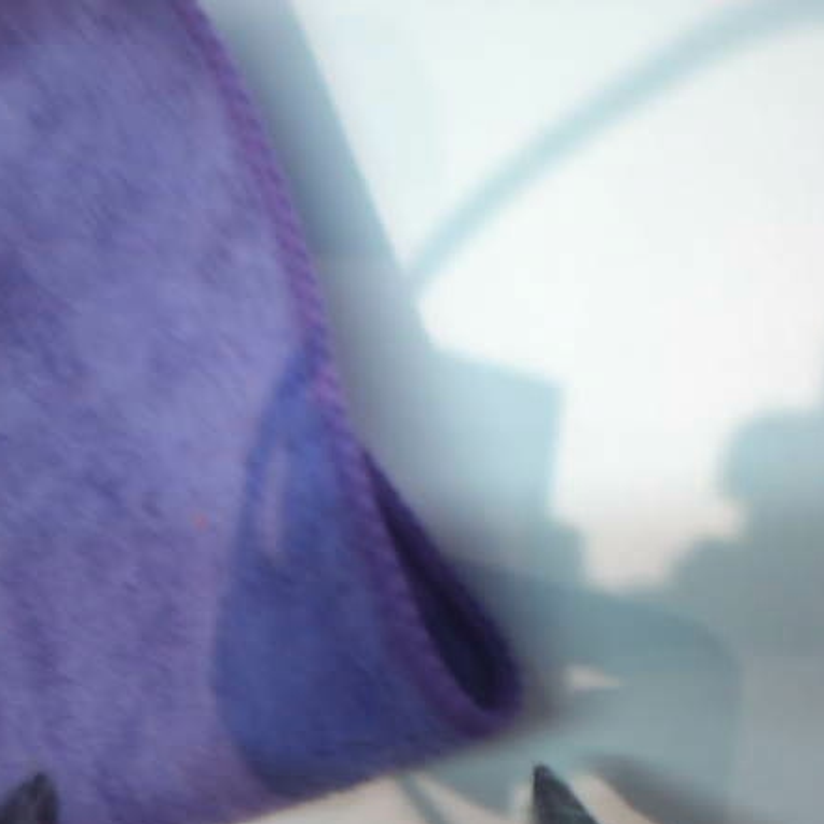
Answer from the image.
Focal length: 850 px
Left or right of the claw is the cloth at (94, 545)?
left
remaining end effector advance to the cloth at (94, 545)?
5.4cm
